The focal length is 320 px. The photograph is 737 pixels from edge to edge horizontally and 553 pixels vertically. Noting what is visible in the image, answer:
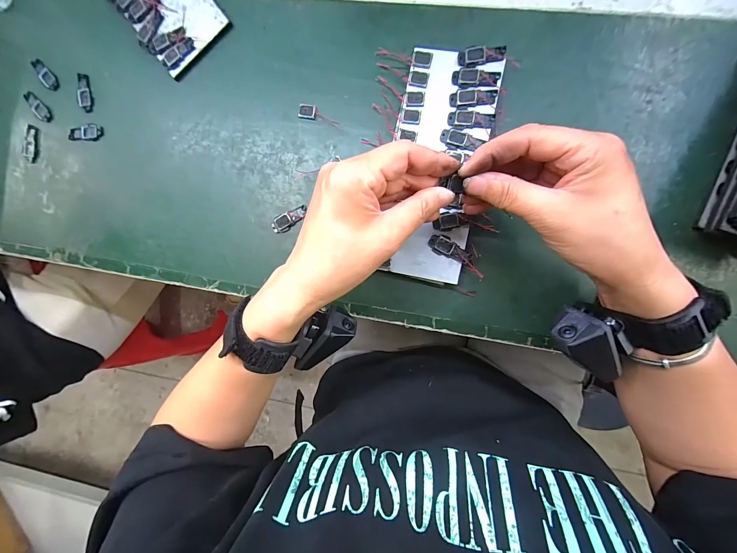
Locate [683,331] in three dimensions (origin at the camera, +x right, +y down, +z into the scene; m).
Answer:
(0.196, 0.034, 0.197)

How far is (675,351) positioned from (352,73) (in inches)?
13.54

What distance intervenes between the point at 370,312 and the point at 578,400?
1.170 feet

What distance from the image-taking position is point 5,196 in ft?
1.180

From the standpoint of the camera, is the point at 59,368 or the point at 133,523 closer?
the point at 133,523

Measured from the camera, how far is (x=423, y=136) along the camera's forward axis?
28.6 centimetres

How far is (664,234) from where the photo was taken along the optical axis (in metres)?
0.282

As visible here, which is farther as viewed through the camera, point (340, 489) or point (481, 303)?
point (481, 303)

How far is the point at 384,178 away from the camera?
7.58 inches

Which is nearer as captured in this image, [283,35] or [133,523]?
[133,523]

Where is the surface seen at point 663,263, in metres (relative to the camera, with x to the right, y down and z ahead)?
(0.177, -0.008, 0.190)

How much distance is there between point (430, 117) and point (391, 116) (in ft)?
0.124

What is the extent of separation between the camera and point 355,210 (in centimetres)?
19.1

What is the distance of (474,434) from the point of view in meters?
0.270

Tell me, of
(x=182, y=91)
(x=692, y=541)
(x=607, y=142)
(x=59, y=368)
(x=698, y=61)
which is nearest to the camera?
(x=607, y=142)

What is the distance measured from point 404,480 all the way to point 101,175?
0.428 metres

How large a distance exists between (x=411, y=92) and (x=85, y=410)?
1.571 meters

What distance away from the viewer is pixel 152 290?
0.660 metres

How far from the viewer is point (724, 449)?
8.99 inches

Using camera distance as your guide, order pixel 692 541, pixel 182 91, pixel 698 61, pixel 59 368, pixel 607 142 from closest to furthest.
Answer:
pixel 607 142 < pixel 692 541 < pixel 698 61 < pixel 182 91 < pixel 59 368

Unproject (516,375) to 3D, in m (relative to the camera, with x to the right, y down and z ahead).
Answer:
(0.205, 0.137, 0.437)

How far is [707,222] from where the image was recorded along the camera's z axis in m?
0.262

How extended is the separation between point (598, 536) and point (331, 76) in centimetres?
41.2
